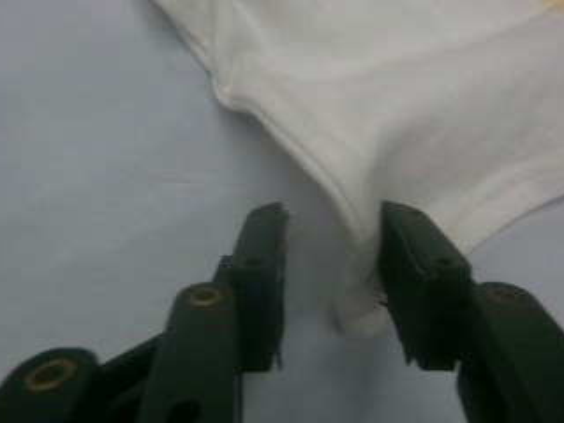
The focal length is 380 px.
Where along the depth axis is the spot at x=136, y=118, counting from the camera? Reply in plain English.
The spot at x=136, y=118 lies at roughly 12.1 centimetres from the camera.
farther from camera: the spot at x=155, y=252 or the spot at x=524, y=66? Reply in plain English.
In terms of distance to the camera, between the spot at x=155, y=252 and the spot at x=524, y=66 the larger belongs to the spot at x=524, y=66.
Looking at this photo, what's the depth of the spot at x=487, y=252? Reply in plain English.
By my estimate, the spot at x=487, y=252 is 12.1 centimetres from the camera.
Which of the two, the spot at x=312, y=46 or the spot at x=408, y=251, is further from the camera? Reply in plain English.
Of the spot at x=312, y=46 and the spot at x=408, y=251, the camera is farther from the spot at x=312, y=46.
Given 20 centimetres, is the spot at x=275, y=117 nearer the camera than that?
yep
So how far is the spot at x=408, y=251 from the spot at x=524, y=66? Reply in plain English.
The distance separating the spot at x=408, y=251 and the spot at x=524, y=66 is roughly 10.3 centimetres.
